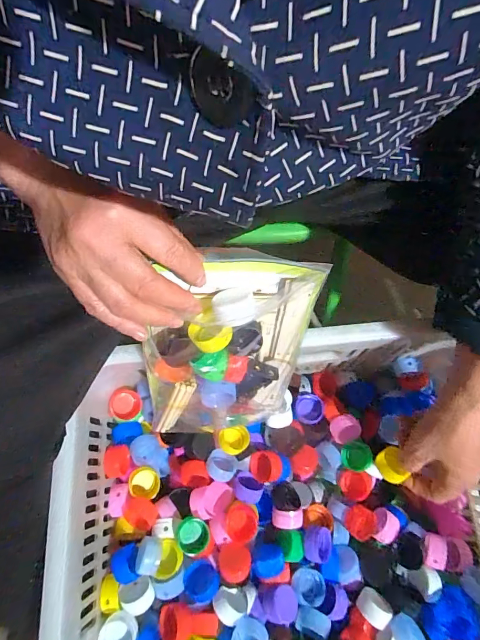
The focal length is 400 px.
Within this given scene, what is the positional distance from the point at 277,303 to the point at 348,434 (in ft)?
0.69

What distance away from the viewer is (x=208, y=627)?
0.37 m

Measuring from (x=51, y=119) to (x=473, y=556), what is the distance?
51.9cm

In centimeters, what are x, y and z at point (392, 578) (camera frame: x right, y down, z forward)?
(15.5, 26.3, 40.2)

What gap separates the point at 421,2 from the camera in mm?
114

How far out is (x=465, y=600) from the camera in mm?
387

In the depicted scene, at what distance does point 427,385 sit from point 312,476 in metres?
0.17

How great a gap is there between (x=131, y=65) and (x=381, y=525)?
0.46 metres

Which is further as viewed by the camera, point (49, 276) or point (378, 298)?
point (378, 298)

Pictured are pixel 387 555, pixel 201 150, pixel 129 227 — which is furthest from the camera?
pixel 387 555

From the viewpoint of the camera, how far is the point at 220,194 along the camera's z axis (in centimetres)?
16.4

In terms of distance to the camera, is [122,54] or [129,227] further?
[129,227]

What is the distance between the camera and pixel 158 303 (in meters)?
0.26

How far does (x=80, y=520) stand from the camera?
0.34m

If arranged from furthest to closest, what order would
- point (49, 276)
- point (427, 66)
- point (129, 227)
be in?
point (49, 276), point (129, 227), point (427, 66)

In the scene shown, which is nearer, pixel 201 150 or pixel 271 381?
pixel 201 150

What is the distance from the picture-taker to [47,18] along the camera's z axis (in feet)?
0.44

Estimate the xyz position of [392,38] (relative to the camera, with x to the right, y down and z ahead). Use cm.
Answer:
(4.7, -8.6, 12.1)

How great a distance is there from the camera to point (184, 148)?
0.16m

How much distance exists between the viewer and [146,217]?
23.8cm

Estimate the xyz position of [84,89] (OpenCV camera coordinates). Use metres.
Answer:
(-0.057, -0.085, 0.146)

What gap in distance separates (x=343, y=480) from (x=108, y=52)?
0.46m

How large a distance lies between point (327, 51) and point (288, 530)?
1.370 ft
